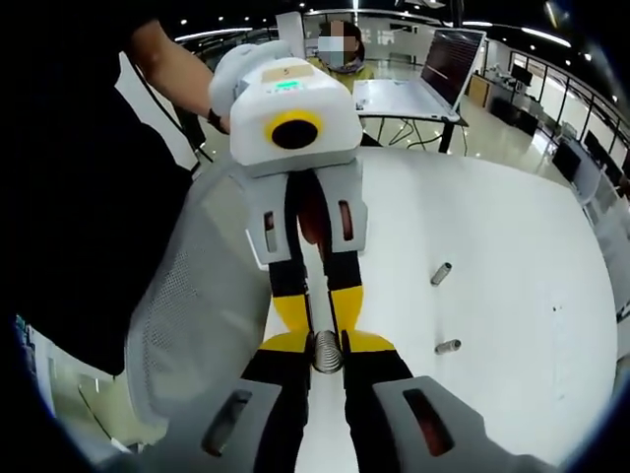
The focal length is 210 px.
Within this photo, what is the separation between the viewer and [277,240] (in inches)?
5.14

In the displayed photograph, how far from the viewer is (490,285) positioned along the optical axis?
0.279 metres

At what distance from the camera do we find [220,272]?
316 millimetres

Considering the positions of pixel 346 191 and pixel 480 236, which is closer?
pixel 346 191

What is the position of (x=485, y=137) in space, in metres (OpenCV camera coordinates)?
(2.299, -1.472, 2.030)

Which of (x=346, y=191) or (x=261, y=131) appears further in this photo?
(x=346, y=191)

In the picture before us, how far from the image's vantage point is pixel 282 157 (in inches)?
4.33

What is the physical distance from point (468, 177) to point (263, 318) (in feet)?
1.923

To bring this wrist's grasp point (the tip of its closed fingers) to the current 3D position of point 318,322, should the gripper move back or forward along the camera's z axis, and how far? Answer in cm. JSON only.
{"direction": "forward", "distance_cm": 16.0}

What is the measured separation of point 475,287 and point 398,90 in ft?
1.823

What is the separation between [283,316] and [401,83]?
735mm

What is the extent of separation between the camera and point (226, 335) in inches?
11.26

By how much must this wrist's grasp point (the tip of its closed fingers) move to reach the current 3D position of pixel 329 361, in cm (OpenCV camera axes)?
(-0.1, 1.3, -1.0)

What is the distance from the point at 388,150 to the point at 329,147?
491 millimetres

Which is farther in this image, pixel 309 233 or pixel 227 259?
pixel 227 259

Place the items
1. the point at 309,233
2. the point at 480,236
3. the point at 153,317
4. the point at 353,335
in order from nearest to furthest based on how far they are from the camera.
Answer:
the point at 353,335, the point at 309,233, the point at 153,317, the point at 480,236

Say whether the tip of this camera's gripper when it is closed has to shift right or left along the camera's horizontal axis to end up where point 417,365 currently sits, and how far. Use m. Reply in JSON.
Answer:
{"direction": "right", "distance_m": 0.126}

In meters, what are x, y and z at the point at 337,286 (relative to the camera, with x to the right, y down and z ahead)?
(0.008, 0.028, 0.127)

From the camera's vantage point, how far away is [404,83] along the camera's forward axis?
507mm

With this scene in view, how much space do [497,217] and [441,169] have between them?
0.192 meters

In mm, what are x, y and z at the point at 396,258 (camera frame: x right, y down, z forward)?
(120, 30, 333)

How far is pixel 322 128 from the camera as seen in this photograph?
0.091 meters

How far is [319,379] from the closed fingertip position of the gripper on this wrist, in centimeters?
16.9

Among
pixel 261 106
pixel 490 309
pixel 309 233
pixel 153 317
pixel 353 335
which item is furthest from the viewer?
pixel 490 309

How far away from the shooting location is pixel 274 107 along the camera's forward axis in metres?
0.076

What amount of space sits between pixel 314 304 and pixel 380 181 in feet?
0.996

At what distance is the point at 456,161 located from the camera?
48.4 cm
